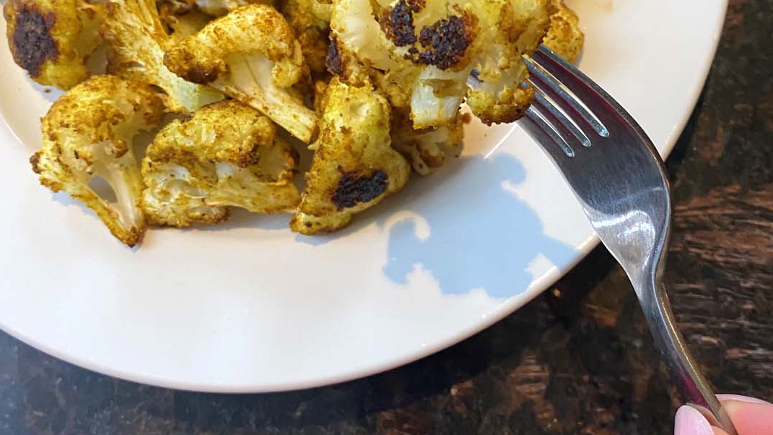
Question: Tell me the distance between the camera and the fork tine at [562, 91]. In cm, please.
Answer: 30.0 cm

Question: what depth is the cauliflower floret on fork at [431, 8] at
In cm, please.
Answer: 25.4 cm

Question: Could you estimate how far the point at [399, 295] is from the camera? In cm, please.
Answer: 32.4 cm

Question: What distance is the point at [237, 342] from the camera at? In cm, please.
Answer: 32.5 cm

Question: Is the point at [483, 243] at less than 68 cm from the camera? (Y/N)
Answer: Y

